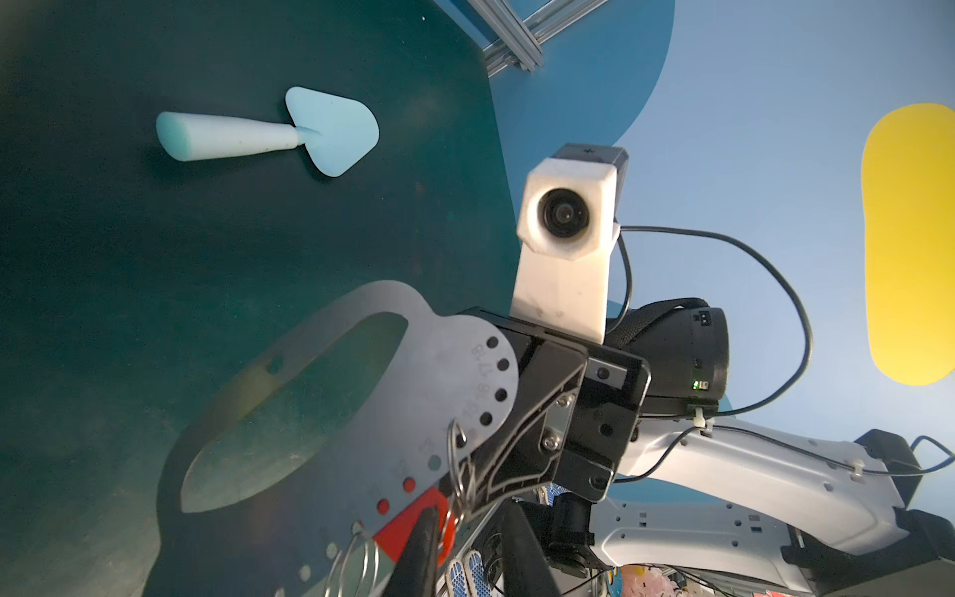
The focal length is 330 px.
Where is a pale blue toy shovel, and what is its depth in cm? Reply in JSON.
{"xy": [336, 125], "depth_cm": 32.0}
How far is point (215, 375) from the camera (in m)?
0.23
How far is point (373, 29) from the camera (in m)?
0.40
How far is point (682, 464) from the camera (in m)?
0.26
